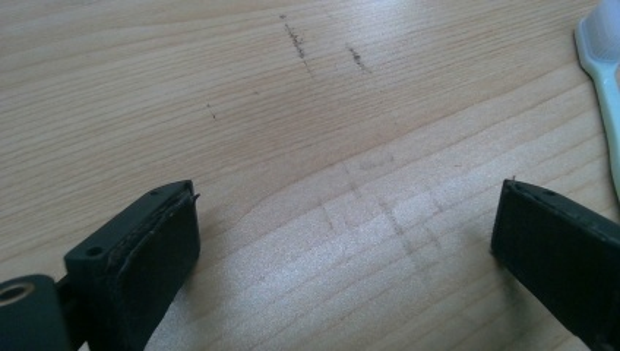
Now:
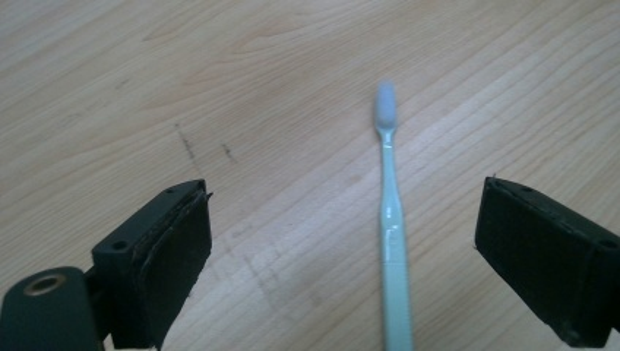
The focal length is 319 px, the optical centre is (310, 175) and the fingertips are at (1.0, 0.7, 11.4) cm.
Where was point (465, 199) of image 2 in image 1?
out of view
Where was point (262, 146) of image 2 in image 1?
[409, 60]
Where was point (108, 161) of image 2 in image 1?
[175, 41]
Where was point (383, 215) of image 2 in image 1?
out of view
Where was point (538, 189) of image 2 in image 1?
out of view
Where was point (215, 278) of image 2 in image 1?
[328, 227]
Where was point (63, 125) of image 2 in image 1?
out of view
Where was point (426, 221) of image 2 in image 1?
out of view
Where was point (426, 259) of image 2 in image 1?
out of view
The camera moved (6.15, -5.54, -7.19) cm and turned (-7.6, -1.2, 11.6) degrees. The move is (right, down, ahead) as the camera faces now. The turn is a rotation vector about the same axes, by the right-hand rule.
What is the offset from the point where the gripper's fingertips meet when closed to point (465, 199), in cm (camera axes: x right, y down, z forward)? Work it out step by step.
In image 1: out of view, so can't triangulate
Depth: about 17.1 cm
Right of the camera = (x - centre x) * depth / focal length = (465 - 310) * 17.1 / 319 = 8.3 cm
Down from the camera = (y - centre y) * depth / focal length = (199 - 175) * 17.1 / 319 = 1.3 cm
From the fingertips = (right, down, depth) - fingertips = (8.3, 1.3, 17.1) - (1.0, 0.7, 11.4) = (7.3, 0.6, 5.7) cm
Between the fingers? no
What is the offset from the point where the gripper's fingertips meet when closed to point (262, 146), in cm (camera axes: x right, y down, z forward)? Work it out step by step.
In image 1: (409, 60)
Lens distortion: small
With the camera's turn undone = (409, 60) rotated by (7.6, 1.2, -11.6) degrees = (391, -11)
Parallax in y = -11 - 146 = -157 px
Pixels from centre = -11 - 175 = -186 px
Depth = (focal length * move down - pixels from centre * move ahead) / parallax = (319 * (-5.54) - (-186) * (-7.19)) / (-157) = (-1767.26 - 1337.34) / (-157) = -3104.6 / (-157) = 19.8 cm
Right of the camera = (x - centre x) * depth / focal length = (262 - 310) * 19.8 / 319 = -3.0 cm
Down from the camera = (y - centre y) * depth / focal length = (146 - 175) * 19.8 / 319 = -1.8 cm
From the fingertips = (right, down, depth) - fingertips = (-3.0, -1.8, 19.8) - (1.0, 0.7, 11.4) = (-4.0, -2.5, 8.4) cm
Between the fingers? no
